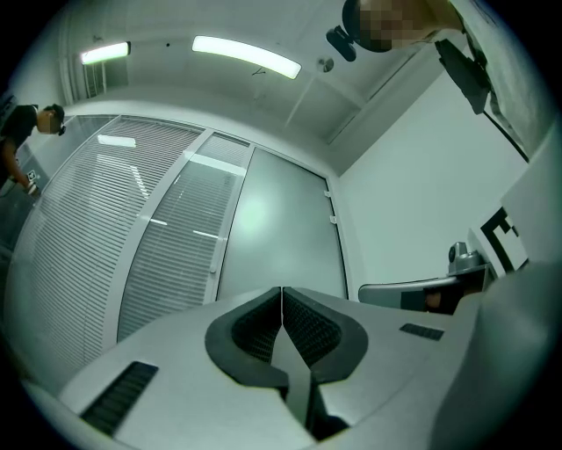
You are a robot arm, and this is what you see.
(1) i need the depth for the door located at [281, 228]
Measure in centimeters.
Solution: 88.2
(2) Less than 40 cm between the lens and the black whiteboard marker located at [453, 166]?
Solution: no black whiteboard marker in this image
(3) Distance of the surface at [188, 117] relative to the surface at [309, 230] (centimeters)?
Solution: 169.8
